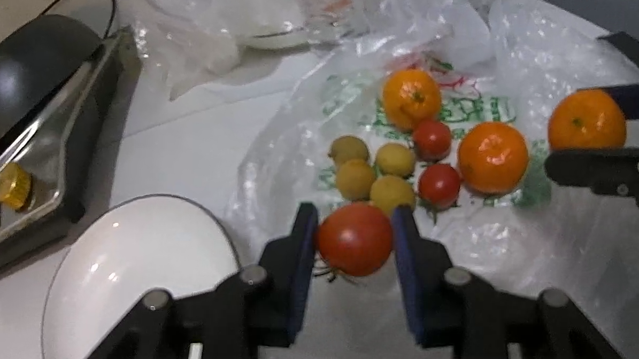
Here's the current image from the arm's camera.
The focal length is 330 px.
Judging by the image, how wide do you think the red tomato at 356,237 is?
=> 3cm.
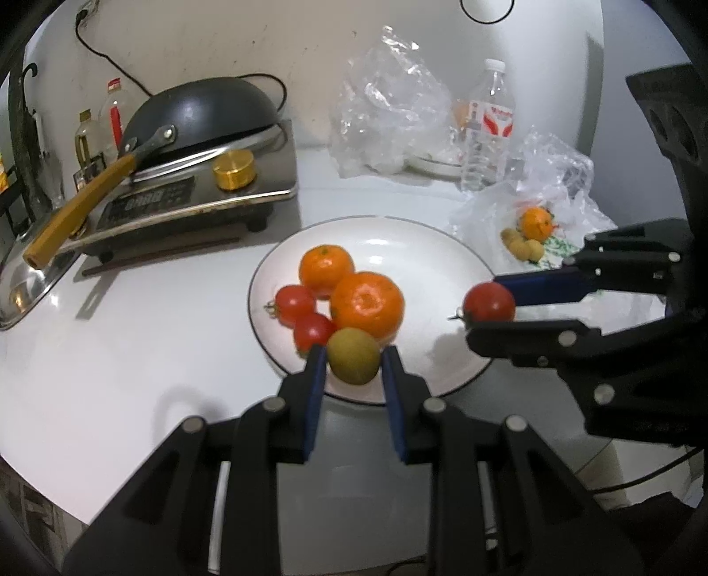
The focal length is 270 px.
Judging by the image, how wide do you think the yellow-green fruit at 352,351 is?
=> 2cm.
